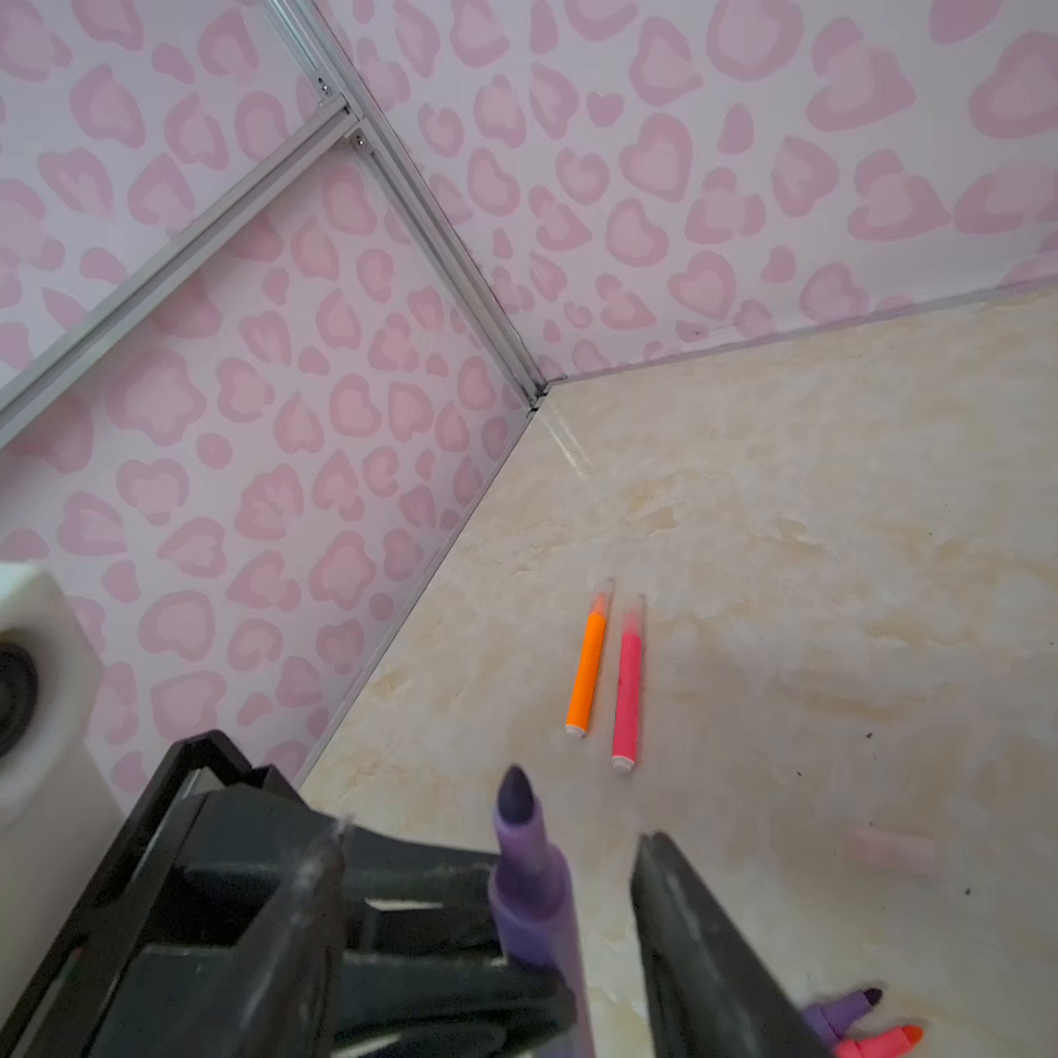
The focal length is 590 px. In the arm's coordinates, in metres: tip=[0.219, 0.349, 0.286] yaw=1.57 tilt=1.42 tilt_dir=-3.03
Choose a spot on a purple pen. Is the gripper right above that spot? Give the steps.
Purple pen: at (532, 905)
Going straight down, the gripper lands at: (506, 889)
Offset right in the picture ~ 0.003 m
Offset up in the picture ~ -0.002 m
Picture right, in the arm's axes = (cos(yaw), sin(yaw)) = (cos(1.57), sin(1.57)) = (0.001, 1.000)
Picture up, in the arm's axes = (-sin(yaw), cos(yaw)) = (-1.000, 0.001)
Move = offset right * picture right + offset up * picture up = 0.003 * (0.001, 1.000) + (-0.002) * (-1.000, 0.001) = (0.002, 0.003) m
Target = tip + move = (0.219, 0.349) + (0.002, 0.003) = (0.221, 0.352) m
Length of the move = sqrt(0.002**2 + 0.003**2) = 0.004 m
Lined up (within 0.02 m)? 0.004 < 0.02, so yes
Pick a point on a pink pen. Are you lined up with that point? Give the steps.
Pink pen: at (627, 718)
Going straight down, the gripper lands at: (506, 889)
Offset right in the picture ~ -0.061 m (measured in the arm's xy plane; from this camera angle, the point appears right of the landing spot)
Offset up in the picture ~ 0.208 m
Picture right, in the arm's axes = (cos(yaw), sin(yaw)) = (cos(1.57), sin(1.57)) = (0.001, 1.000)
Picture up, in the arm's axes = (-sin(yaw), cos(yaw)) = (-1.000, 0.001)
Move = offset right * picture right + offset up * picture up = -0.061 * (0.001, 1.000) + 0.208 * (-1.000, 0.001) = (-0.208, -0.061) m
Target = tip + move = (0.219, 0.349) + (-0.208, -0.061) = (0.011, 0.288) m
Length of the move = sqrt((-0.208)**2 + (-0.061)**2) = 0.217 m
Lined up (within 0.02 m)? 0.217 >= 0.02, so no
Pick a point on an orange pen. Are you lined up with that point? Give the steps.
Orange pen: at (604, 589)
Going straight down, the gripper lands at: (506, 889)
Offset right in the picture ~ -0.058 m (measured in the arm's xy plane; from this camera angle, the point appears right of the landing spot)
Offset up in the picture ~ 0.335 m
Picture right, in the arm's axes = (cos(yaw), sin(yaw)) = (cos(1.57), sin(1.57)) = (0.001, 1.000)
Picture up, in the arm's axes = (-sin(yaw), cos(yaw)) = (-1.000, 0.001)
Move = offset right * picture right + offset up * picture up = -0.058 * (0.001, 1.000) + 0.335 * (-1.000, 0.001) = (-0.335, -0.058) m
Target = tip + move = (0.219, 0.349) + (-0.335, -0.058) = (-0.116, 0.291) m
Length of the move = sqrt((-0.335)**2 + (-0.058)**2) = 0.340 m
Lined up (within 0.02 m)? 0.340 >= 0.02, so no
